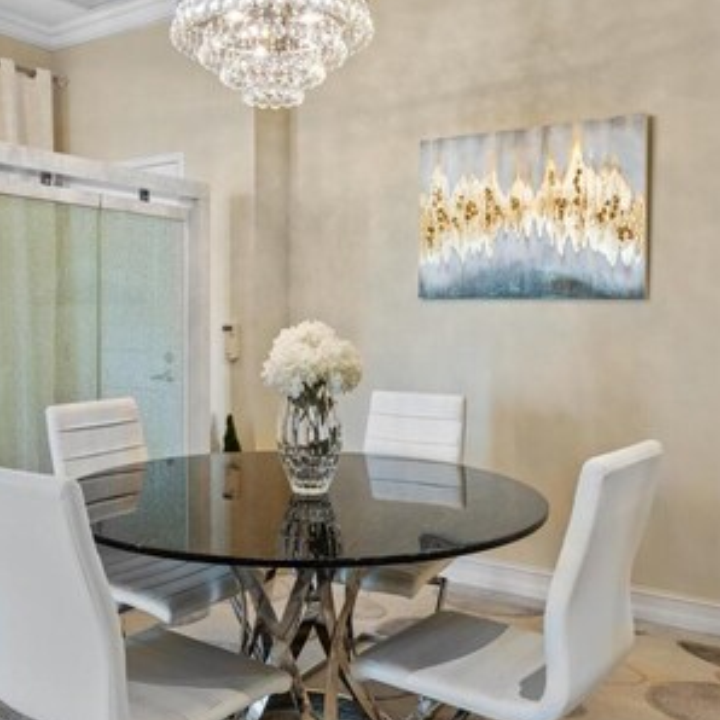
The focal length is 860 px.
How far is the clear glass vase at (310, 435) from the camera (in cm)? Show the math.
Opposite edges: (310, 389), (310, 497)
Physical size ≈ 29.4 cm
Size in pixels = 497 - 389 = 108 px
Distance = focal length * physical size / size in pixels = 860 * 29.4 / 108 = 234.1 cm
